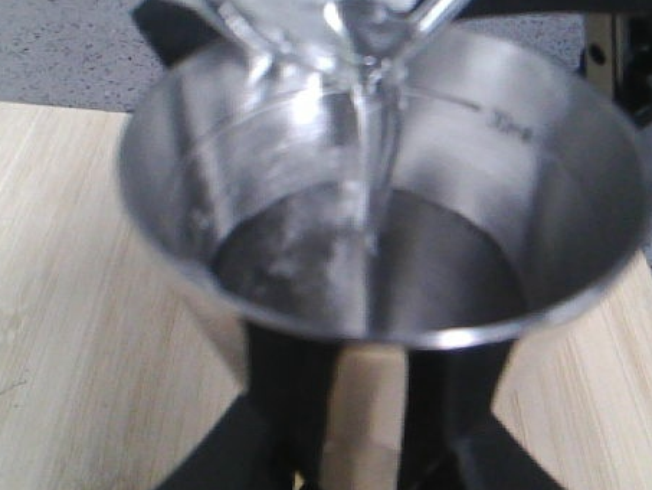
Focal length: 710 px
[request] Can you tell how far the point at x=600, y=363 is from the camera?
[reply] About 23 cm
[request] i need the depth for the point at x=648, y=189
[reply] About 7 cm
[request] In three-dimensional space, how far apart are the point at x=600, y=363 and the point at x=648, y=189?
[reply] About 17 cm
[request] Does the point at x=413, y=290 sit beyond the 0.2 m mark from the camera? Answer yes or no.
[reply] No
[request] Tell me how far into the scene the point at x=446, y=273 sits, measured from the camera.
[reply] About 11 cm
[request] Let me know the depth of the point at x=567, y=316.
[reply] About 6 cm
